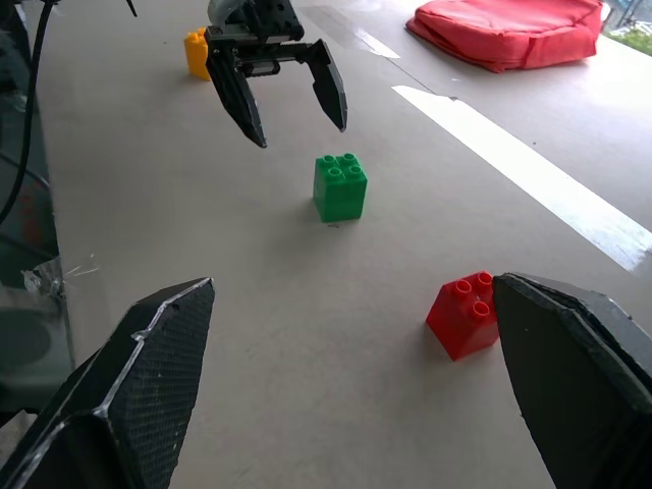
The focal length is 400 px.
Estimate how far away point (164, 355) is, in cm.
7.2
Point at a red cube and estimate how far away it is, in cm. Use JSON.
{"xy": [463, 321], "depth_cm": 21.0}
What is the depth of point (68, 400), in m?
0.06
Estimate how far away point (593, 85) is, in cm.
47.1
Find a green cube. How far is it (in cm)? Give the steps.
Position in the image: (340, 178)
Endpoints: (339, 156), (339, 220)
Size in the image = 220 − 156 = 64 px
True size ≈ 4.6 cm
Distance from the camera = focal length × true size / size in the image = 400 × 4.6 / 64 = 28.7 cm
